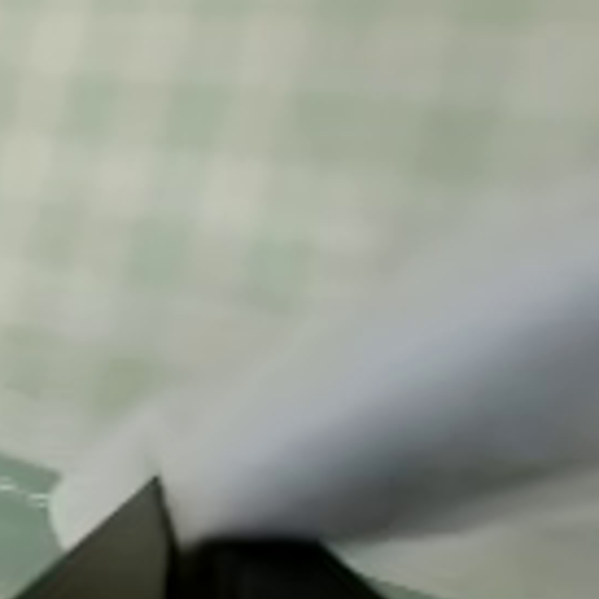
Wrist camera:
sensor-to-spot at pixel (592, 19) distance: 0.49m
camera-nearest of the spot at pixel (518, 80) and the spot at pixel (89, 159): the spot at pixel (518, 80)
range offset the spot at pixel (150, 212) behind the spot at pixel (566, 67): 0.11m
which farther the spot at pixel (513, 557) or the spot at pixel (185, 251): the spot at pixel (185, 251)
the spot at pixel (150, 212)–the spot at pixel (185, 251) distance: 0.04m
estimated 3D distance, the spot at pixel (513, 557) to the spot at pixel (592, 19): 0.25m
